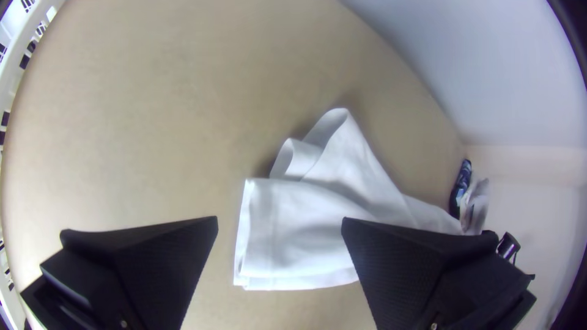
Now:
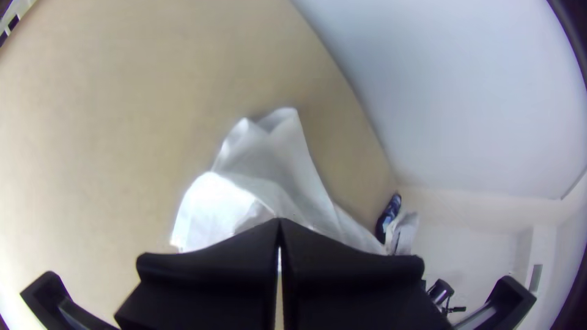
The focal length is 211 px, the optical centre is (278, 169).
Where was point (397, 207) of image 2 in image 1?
[468, 175]
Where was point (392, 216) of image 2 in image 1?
[464, 187]
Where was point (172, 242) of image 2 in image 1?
[235, 282]
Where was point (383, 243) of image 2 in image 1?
[458, 218]
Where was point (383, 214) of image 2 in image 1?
[455, 186]
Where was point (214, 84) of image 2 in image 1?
[243, 106]
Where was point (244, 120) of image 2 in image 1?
[289, 141]
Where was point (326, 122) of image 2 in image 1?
[383, 106]
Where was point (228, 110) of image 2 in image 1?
[268, 132]
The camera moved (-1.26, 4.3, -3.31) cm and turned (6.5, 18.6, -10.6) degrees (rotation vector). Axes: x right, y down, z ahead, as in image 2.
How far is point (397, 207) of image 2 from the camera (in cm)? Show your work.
Match in image 1: (468, 175)
Lens distortion: too large to triangulate
Depth ≈ 67.2 cm
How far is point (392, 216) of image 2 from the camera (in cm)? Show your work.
Match in image 1: (464, 187)
Lens distortion: too large to triangulate
Depth ≈ 61.5 cm
